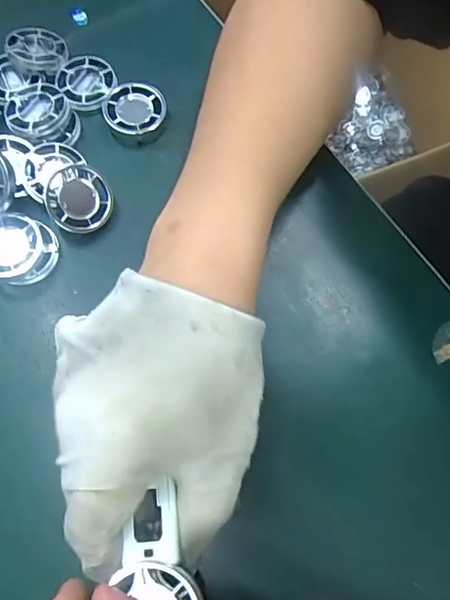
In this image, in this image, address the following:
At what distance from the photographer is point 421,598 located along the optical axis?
251 millimetres

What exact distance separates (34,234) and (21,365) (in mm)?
73

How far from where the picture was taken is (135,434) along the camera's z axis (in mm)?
186

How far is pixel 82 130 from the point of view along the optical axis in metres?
0.326

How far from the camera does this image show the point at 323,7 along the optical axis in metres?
0.279

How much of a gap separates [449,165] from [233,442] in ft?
2.502

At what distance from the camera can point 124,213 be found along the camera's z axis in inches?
12.36

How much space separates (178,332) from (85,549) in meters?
0.089

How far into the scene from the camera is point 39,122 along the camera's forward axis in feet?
1.006

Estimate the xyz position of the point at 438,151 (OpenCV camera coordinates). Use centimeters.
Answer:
(31.8, -22.2, 82.6)

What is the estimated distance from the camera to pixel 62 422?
0.200 metres

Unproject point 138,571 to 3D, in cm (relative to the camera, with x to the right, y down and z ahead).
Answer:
(-3.4, 10.5, 20.0)

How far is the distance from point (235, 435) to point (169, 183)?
176 mm

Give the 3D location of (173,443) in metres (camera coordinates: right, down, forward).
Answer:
(-0.019, 0.053, 0.193)

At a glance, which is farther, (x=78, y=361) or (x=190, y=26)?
(x=190, y=26)

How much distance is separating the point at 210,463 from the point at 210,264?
0.263 feet

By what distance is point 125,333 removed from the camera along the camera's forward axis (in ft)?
0.677

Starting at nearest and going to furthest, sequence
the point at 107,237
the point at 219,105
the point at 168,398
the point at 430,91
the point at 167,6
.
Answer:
the point at 168,398, the point at 219,105, the point at 107,237, the point at 167,6, the point at 430,91

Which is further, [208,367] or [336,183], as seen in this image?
[336,183]

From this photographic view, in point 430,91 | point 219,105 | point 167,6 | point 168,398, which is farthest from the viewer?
point 430,91

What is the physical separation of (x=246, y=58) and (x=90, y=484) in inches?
8.80

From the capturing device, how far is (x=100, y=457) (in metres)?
0.185

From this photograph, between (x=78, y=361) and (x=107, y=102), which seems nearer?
(x=78, y=361)
